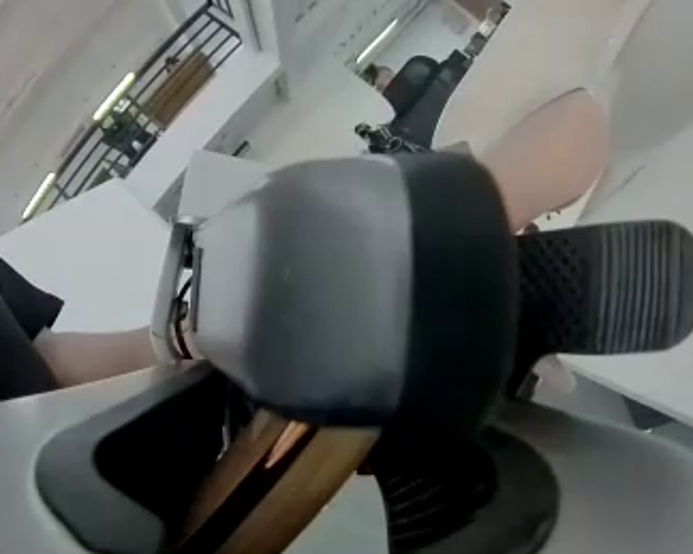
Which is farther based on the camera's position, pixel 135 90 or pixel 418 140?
pixel 135 90

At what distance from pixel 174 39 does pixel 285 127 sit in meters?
1.875

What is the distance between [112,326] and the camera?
1.592 meters

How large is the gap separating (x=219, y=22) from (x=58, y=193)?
2.880m

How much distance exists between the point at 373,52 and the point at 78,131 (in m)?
5.894

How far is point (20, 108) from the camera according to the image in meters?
3.214

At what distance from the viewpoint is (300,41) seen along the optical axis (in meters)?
3.054

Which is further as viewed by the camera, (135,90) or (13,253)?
(135,90)

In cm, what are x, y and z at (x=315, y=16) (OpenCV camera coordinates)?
(-26.8, -289.2, 287.0)

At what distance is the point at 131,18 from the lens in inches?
147.73

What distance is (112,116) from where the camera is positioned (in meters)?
2.836

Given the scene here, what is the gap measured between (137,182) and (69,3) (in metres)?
3.511

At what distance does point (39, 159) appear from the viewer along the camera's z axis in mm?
4354

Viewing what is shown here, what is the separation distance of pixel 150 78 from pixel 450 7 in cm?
540.5

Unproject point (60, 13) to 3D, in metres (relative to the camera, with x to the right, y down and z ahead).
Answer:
(-4.182, -3.727, 2.621)

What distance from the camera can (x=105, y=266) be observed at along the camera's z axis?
1.556 metres

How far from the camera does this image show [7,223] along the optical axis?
14.801ft

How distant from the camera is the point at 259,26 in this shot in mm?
2285

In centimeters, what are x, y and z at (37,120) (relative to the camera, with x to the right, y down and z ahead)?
(-546.0, -253.4, 372.1)

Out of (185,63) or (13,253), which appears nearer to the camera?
(13,253)

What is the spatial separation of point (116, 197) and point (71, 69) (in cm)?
493.6
